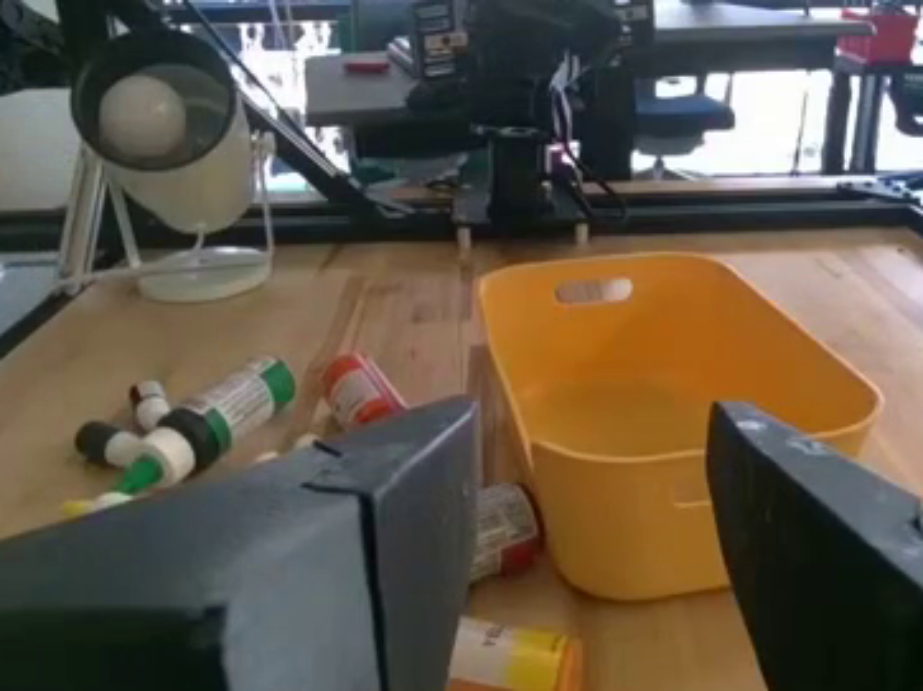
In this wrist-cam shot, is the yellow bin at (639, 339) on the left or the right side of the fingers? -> right
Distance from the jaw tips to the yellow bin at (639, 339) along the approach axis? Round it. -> 36cm
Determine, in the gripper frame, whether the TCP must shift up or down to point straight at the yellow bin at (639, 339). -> down
